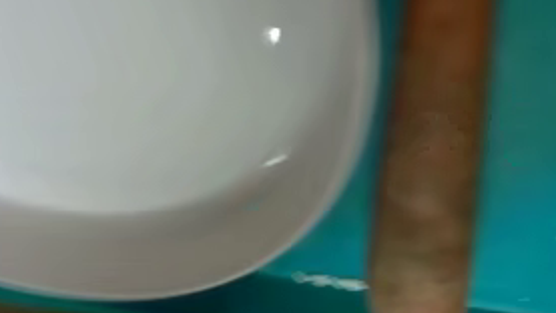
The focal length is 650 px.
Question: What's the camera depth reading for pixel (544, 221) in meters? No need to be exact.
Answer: 0.16

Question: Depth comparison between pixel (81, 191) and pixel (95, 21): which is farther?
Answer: pixel (81, 191)

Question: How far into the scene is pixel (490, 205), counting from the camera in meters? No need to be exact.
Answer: 0.16

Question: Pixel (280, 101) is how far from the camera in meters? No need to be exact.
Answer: 0.15

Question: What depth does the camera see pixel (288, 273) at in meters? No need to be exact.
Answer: 0.21

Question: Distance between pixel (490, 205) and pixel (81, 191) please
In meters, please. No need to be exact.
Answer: 0.12

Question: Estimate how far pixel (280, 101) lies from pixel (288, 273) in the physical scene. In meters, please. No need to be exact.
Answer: 0.07

